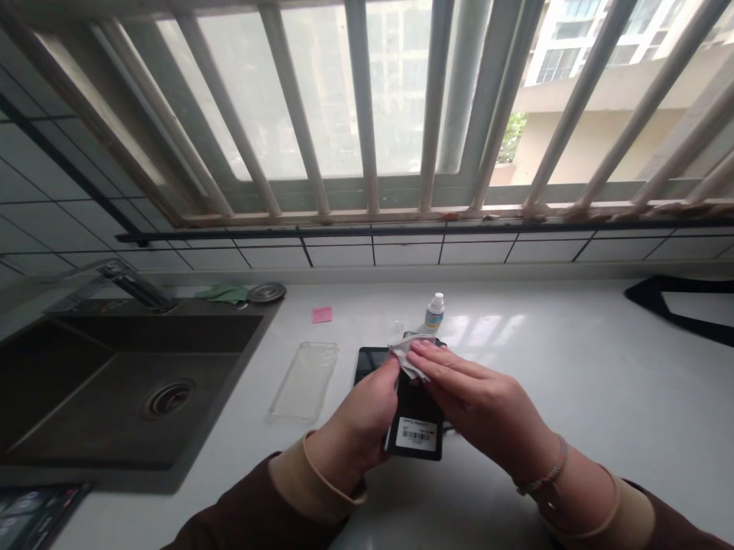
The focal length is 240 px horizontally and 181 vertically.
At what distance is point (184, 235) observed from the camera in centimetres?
54.5

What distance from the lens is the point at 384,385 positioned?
0.828 feet

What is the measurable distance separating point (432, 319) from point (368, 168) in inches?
14.63

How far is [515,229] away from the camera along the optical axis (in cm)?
48.1

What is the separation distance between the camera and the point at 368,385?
0.257 m

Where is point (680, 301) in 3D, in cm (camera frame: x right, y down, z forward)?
(58.2, 6.7, 43.1)

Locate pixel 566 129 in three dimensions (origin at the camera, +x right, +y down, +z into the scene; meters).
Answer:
(0.298, -0.289, 0.356)

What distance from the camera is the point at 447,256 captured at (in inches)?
21.58

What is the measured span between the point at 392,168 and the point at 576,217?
15.58 inches

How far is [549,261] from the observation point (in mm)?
543

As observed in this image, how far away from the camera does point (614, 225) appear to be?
462 mm

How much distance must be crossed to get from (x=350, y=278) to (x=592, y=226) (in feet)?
1.706

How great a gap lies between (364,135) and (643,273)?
2.241ft

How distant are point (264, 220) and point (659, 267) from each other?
0.846 metres

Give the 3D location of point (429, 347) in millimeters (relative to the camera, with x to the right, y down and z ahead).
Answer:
(77, 119, 296)

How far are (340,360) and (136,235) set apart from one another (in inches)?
21.85

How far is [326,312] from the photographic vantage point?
1.731ft

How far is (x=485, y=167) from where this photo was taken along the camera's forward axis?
16.13 inches
